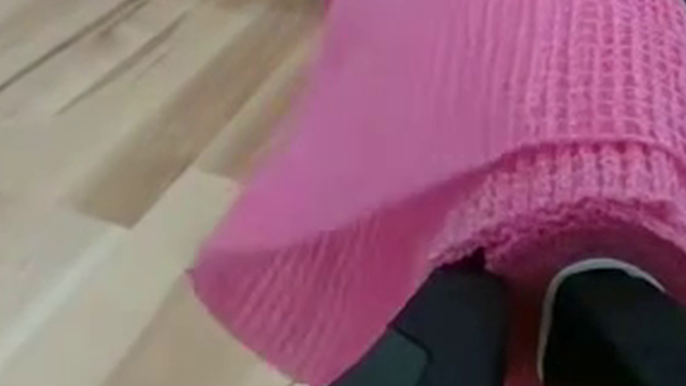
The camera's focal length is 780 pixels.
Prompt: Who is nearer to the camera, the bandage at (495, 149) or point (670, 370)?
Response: Pretty sure it's point (670, 370).

